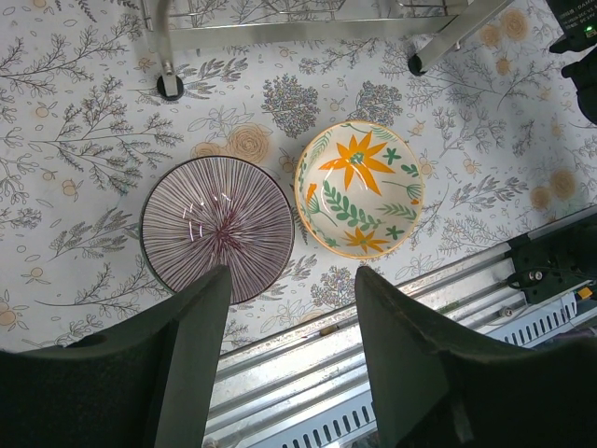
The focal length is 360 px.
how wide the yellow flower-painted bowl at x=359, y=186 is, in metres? around 0.120 m
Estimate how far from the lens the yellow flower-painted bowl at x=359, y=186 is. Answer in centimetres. around 36.6 cm
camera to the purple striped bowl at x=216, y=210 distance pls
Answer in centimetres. around 31.4 cm
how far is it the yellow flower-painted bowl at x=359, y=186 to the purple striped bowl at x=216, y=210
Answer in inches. around 5.7 in
